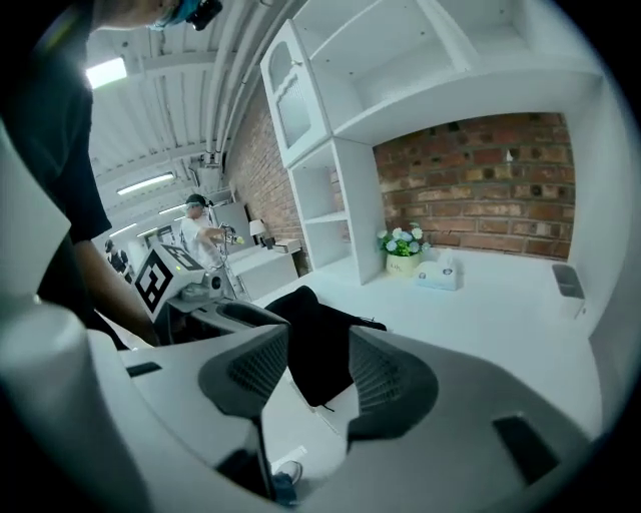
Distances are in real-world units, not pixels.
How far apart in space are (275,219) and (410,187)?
1.419m

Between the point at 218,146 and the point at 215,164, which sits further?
the point at 215,164

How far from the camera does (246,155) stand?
1.710 metres

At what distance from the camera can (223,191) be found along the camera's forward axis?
264.5cm

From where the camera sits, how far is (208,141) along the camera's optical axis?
1.650 m

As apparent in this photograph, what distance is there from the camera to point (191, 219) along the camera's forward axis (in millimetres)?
1152

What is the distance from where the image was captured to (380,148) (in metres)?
0.571

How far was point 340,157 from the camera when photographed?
0.419m

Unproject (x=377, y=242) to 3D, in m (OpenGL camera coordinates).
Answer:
(0.224, 0.032, -0.571)

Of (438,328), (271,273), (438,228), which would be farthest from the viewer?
(271,273)

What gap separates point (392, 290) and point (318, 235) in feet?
1.360

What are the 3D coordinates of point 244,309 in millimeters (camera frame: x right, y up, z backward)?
(-101, -78, -183)

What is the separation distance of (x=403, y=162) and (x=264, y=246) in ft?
5.792

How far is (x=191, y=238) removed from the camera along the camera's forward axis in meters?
1.117

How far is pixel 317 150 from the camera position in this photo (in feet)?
1.501

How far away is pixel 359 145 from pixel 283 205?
105.7cm

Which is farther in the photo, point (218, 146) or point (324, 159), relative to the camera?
point (218, 146)
